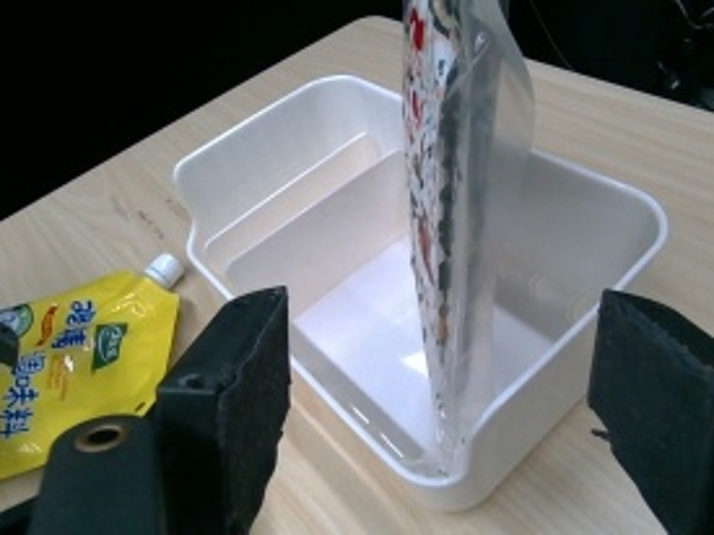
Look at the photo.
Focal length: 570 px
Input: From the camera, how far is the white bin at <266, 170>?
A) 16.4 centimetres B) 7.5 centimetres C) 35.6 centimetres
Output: C
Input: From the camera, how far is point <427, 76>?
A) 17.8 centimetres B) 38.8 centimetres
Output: A
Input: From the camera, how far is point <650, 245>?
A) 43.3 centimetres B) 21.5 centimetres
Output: B
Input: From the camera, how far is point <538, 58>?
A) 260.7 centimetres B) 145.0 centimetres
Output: B
